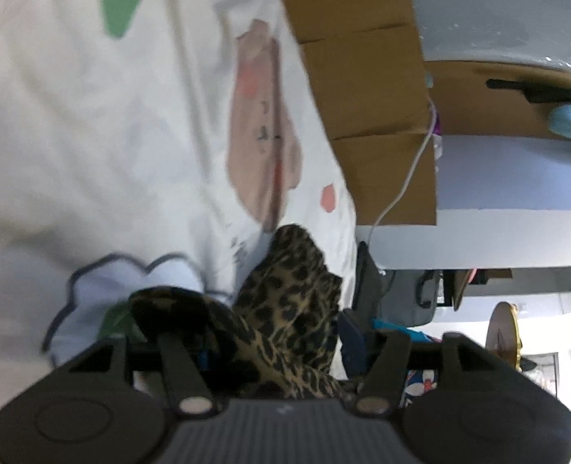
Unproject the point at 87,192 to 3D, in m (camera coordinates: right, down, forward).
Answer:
(-0.096, -0.021, 0.126)

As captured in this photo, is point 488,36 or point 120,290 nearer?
point 120,290

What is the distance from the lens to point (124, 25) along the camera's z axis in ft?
0.45

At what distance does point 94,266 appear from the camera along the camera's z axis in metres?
0.13

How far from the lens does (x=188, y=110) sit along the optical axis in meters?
0.20

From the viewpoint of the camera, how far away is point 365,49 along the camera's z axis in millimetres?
471

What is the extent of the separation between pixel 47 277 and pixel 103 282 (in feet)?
0.11

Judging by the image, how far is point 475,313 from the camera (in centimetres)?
216.7

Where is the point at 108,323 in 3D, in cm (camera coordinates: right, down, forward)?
(-8.8, 4.4, 12.8)

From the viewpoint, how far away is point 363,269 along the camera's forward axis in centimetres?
71.1

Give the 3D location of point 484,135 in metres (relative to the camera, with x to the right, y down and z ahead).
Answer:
(0.632, -0.318, 0.790)

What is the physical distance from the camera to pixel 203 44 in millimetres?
204

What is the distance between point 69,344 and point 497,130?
1083mm

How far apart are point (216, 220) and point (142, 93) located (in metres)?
0.11

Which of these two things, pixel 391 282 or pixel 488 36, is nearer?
pixel 488 36

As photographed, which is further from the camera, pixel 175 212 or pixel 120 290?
pixel 175 212

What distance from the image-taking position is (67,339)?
0.10 meters

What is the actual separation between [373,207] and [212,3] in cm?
59.5

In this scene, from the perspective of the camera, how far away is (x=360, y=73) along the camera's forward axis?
508 millimetres

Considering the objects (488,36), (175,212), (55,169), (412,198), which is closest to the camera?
(55,169)

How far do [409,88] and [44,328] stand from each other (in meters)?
0.61

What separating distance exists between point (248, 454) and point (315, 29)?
59.2 centimetres

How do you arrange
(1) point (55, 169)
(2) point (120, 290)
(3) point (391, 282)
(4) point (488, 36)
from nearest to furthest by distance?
(1) point (55, 169)
(2) point (120, 290)
(4) point (488, 36)
(3) point (391, 282)
